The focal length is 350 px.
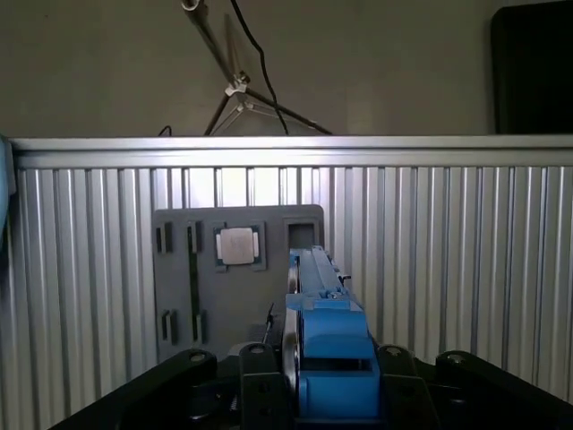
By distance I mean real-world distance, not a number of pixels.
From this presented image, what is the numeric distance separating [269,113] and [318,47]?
0.288 metres

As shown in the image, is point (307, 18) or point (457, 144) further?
point (307, 18)

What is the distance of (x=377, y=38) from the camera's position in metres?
1.182

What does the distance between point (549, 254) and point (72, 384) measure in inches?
24.51

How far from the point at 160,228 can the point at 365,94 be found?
985 mm

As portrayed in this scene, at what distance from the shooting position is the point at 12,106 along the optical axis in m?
1.199

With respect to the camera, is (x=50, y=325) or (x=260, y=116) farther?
(x=260, y=116)

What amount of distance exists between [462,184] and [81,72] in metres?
1.279

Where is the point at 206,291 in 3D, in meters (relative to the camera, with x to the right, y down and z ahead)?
(-0.099, 0.091, 0.425)

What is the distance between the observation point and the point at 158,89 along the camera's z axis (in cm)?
119.0

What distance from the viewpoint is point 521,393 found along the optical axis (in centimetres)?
8.6

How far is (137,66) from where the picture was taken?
3.890 ft

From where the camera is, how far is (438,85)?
3.902ft

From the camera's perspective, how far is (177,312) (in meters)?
0.427

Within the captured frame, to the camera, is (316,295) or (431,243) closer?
(316,295)

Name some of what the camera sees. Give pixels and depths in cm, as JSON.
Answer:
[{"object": "grey plastic fixture plate", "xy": [180, 268], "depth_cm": 42.4}, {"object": "small silver square chip", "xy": [237, 245], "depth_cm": 40.8}]

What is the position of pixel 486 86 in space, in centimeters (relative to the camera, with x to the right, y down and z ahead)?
(68.0, -44.7, 118.9)

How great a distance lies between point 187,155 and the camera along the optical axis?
424mm
